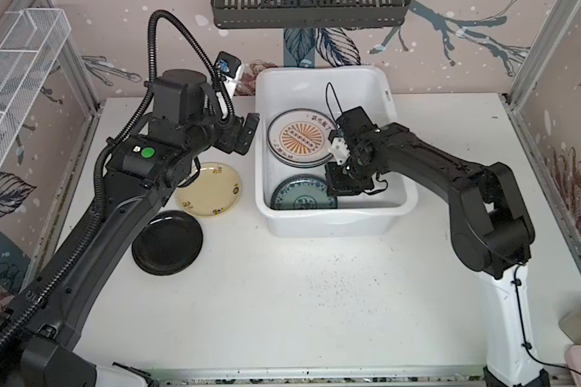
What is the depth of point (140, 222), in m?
0.509
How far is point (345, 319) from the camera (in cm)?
85.5
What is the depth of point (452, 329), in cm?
85.8
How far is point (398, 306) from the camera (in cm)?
87.4
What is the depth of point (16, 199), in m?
0.949
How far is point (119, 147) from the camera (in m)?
0.552
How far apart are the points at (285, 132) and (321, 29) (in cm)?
27.7
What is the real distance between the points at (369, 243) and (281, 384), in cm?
33.0
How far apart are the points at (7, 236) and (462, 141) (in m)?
1.073
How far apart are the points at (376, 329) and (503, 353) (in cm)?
25.8
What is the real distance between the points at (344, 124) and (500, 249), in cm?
37.5
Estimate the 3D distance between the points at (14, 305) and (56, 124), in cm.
79.7
